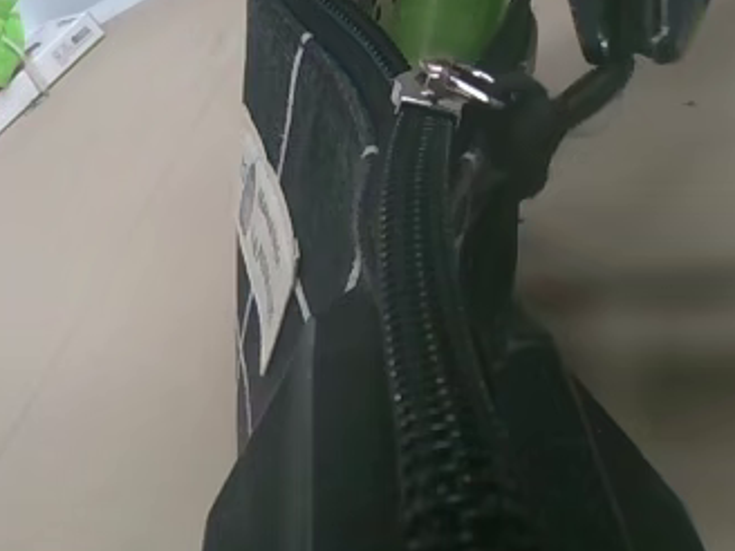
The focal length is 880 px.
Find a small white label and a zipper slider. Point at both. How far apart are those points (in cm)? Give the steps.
Small white label: pixel (276, 260), depth ≈ 14.7 cm
Zipper slider: pixel (435, 86), depth ≈ 10.0 cm
Difference across the image ≈ 2.8 cm
Depth difference = 14.7 - 10.0 = 4.7 cm
Distance = √(difference across the image² + depth difference²) = √(2.8² + 4.7²) = 5.5 cm
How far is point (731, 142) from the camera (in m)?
0.200
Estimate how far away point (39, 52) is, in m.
0.688
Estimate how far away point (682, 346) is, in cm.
16.7
